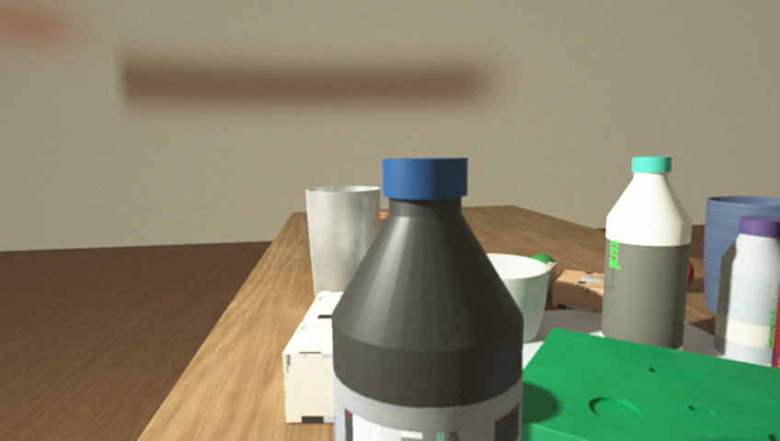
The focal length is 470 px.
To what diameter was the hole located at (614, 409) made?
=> ~0.030 meters.
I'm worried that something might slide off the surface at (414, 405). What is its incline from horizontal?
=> ~88°.
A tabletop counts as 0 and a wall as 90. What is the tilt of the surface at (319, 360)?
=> ~90°.
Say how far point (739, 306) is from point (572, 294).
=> ~0.168 meters.
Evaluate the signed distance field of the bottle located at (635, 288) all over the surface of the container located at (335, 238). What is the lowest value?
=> ~0.243 meters.
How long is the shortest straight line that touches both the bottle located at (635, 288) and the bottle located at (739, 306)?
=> ~0.038 meters.
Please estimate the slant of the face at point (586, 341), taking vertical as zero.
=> ~90°.
